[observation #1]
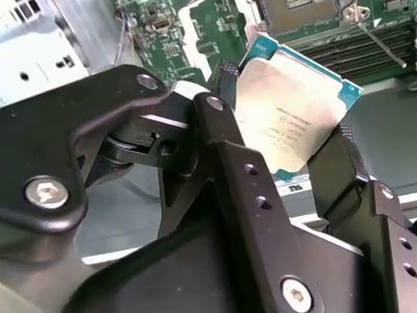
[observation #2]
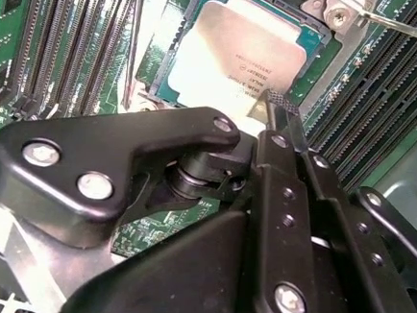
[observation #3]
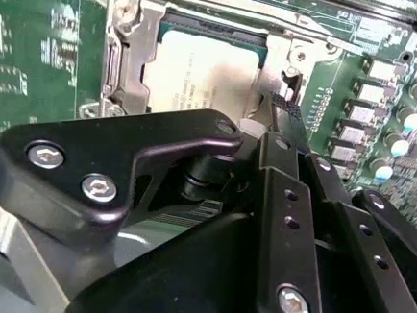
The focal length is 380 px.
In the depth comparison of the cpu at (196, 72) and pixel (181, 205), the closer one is pixel (181, 205).
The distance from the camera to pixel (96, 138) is 9 centimetres.
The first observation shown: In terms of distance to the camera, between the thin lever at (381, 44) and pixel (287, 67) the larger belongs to the thin lever at (381, 44).
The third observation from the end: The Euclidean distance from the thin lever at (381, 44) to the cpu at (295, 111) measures 21 centimetres.
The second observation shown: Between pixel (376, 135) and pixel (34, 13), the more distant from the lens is pixel (376, 135).
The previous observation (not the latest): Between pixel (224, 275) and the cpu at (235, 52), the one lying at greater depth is the cpu at (235, 52).
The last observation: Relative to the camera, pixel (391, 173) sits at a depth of 17 centimetres.
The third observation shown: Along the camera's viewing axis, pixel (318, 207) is 11 centimetres out.
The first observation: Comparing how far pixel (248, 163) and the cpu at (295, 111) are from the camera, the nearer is pixel (248, 163).
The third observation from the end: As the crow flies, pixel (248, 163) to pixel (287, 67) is 6 centimetres.
